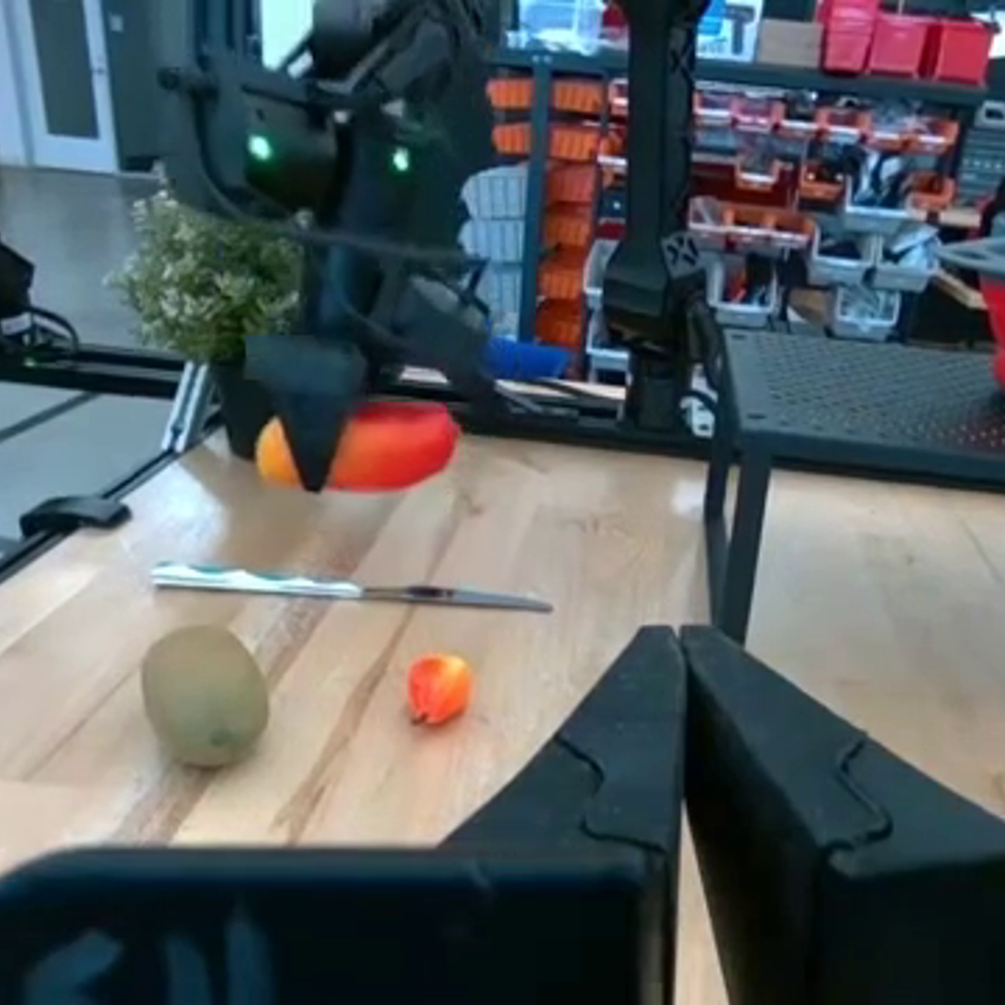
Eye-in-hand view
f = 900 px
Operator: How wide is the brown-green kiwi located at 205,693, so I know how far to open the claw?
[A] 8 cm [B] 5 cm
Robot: B
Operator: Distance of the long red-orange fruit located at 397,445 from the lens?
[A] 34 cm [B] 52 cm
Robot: B
